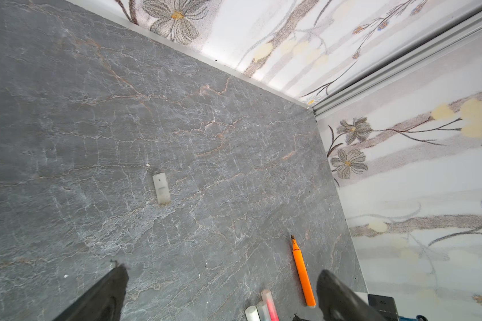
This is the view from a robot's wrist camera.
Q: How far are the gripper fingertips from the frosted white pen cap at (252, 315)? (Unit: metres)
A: 0.223 metres
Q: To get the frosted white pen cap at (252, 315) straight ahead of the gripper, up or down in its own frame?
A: down
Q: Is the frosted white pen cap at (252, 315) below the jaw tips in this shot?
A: yes
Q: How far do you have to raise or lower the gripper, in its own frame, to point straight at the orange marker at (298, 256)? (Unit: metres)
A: 0.214 metres down
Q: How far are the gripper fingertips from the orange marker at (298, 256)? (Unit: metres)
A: 0.322 metres
